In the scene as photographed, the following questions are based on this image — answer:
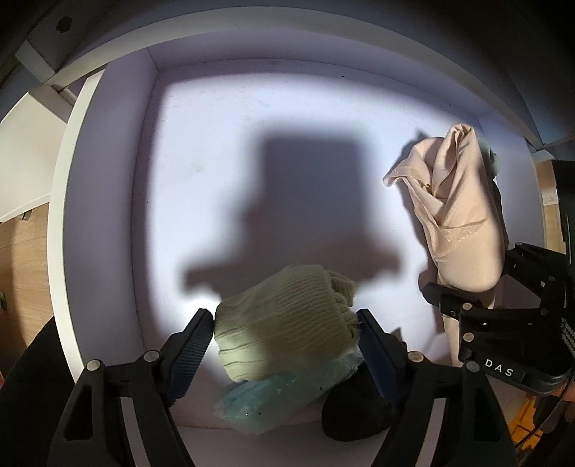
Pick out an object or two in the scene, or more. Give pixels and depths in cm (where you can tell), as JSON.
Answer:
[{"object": "cream knitted roll", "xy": [288, 323]}, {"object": "white drawer", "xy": [119, 201], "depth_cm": 13.4}]

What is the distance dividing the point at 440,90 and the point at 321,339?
300 mm

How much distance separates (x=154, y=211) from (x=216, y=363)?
13.6cm

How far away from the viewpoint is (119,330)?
123 millimetres

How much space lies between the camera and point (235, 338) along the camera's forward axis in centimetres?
9.7

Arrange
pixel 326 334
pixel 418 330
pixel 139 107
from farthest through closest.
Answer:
pixel 418 330 > pixel 139 107 > pixel 326 334

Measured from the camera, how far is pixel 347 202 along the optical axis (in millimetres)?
181

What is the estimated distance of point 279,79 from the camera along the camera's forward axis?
169 millimetres

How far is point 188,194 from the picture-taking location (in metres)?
0.164

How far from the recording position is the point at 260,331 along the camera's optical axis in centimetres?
9.4

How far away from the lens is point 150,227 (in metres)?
0.158

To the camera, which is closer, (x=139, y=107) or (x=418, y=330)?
(x=139, y=107)

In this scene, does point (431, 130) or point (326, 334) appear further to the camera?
point (431, 130)

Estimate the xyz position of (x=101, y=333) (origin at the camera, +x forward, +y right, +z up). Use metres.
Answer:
(0.100, -0.119, -0.055)

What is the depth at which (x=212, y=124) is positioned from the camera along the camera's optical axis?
165 millimetres

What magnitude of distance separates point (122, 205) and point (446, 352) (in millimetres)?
377

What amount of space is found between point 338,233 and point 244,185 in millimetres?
86

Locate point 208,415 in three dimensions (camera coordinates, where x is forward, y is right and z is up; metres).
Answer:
(0.158, -0.071, -0.156)
